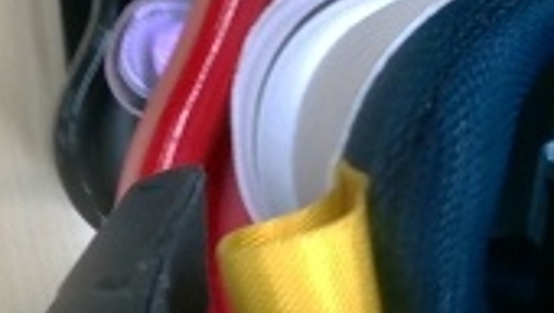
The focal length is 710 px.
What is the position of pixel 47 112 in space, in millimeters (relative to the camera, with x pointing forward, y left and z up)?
(455, 144, 28)

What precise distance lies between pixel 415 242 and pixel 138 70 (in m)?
0.280

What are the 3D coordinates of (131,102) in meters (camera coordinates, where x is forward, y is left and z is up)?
(0.329, 0.066, 0.024)

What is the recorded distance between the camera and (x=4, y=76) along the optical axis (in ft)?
1.455

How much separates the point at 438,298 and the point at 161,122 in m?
0.097

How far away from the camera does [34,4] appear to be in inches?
17.47

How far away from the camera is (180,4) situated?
0.344 m

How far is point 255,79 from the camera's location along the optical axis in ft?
0.527

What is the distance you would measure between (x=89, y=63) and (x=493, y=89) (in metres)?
0.285

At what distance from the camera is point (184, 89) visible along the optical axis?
0.168 metres

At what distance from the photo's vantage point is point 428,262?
8.7 cm

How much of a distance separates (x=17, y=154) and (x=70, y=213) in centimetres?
4.9

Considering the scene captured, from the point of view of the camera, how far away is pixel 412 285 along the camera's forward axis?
8.8 cm

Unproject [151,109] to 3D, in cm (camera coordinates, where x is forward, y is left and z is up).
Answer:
(17.3, 3.0, 1.1)

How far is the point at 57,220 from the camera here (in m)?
0.465

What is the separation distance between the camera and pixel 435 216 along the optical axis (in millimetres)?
93
